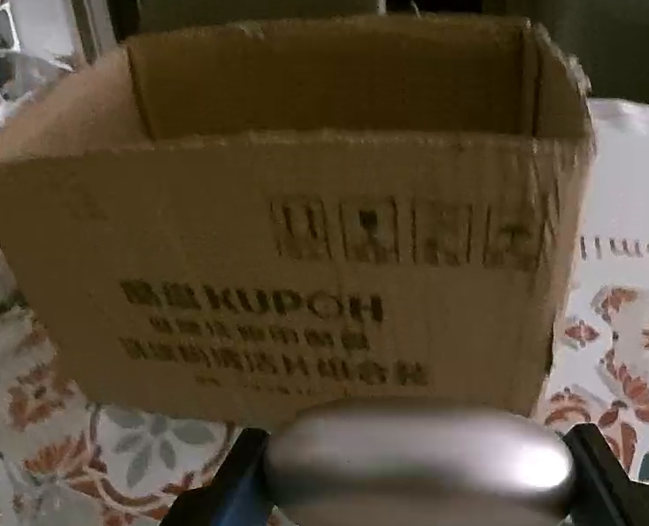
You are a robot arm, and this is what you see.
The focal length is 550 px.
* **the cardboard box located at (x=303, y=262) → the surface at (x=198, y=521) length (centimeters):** 10.4
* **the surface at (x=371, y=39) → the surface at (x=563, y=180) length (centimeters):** 16.0
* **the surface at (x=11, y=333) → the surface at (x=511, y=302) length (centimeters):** 33.4
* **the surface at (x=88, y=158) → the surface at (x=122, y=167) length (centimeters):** 1.4
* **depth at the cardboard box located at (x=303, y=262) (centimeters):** 17.5
